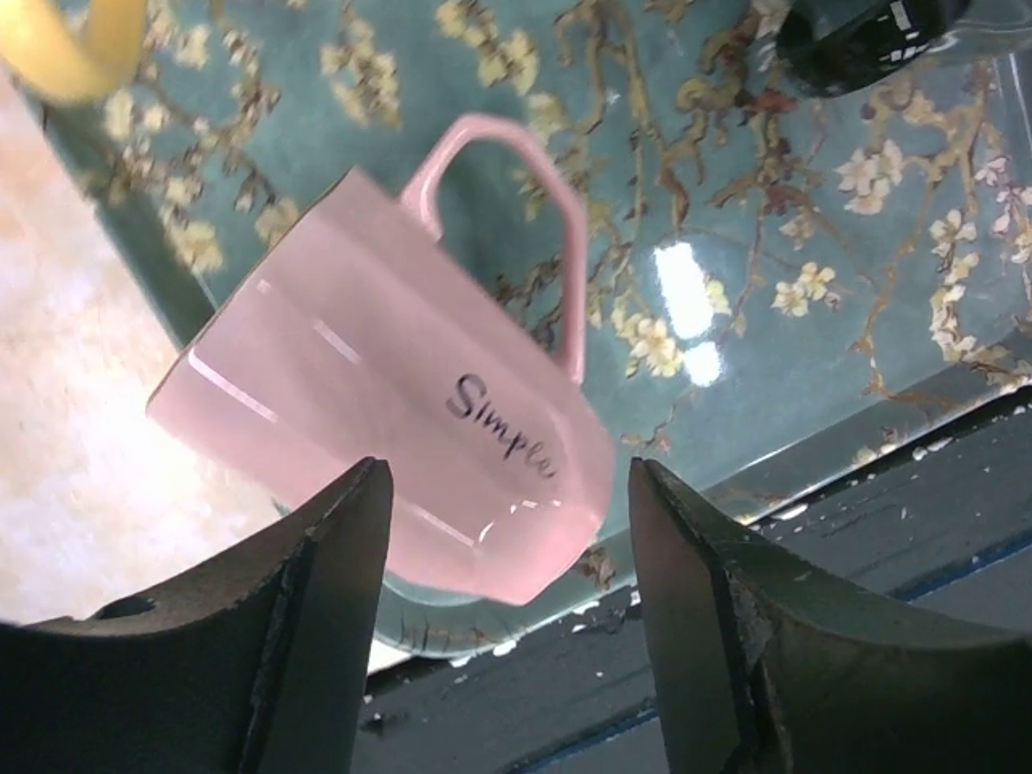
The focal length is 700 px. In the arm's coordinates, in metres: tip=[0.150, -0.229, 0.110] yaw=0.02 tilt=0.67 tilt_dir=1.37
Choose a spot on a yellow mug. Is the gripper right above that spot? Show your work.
Yellow mug: pixel (71, 65)
Spot straight below the gripper: (495, 452)
Offset right in the picture ~ -0.079 m
Offset up in the picture ~ 0.082 m
Picture right, in the arm's axes = (cos(yaw), sin(yaw)) = (cos(0.02), sin(0.02)) = (1.000, 0.020)
Picture up, in the arm's axes = (-sin(yaw), cos(yaw)) = (-0.020, 1.000)
Move = offset right * picture right + offset up * picture up = -0.079 * (1.000, 0.020) + 0.082 * (-0.020, 1.000) = (-0.081, 0.080) m
Goal = tip + move = (0.150, -0.229) + (-0.081, 0.080) = (0.069, -0.149) m
Distance to move = sqrt((-0.081)**2 + 0.080**2) = 0.114 m
Lined up (within 0.02 m)? 0.114 >= 0.02, so no
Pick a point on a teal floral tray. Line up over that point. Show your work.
Teal floral tray: pixel (855, 242)
Spot straight below the gripper: (495, 452)
Offset right in the picture ~ 0.142 m
Offset up in the picture ~ 0.048 m
Picture right, in the arm's axes = (cos(yaw), sin(yaw)) = (cos(0.02), sin(0.02)) = (1.000, 0.020)
Picture up, in the arm's axes = (-sin(yaw), cos(yaw)) = (-0.020, 1.000)
Move = offset right * picture right + offset up * picture up = 0.142 * (1.000, 0.020) + 0.048 * (-0.020, 1.000) = (0.141, 0.051) m
Goal = tip + move = (0.150, -0.229) + (0.141, 0.051) = (0.291, -0.178) m
Distance to move = sqrt(0.141**2 + 0.051**2) = 0.150 m
Lined up before the move (within 0.02 m)? 0.150 >= 0.02, so no
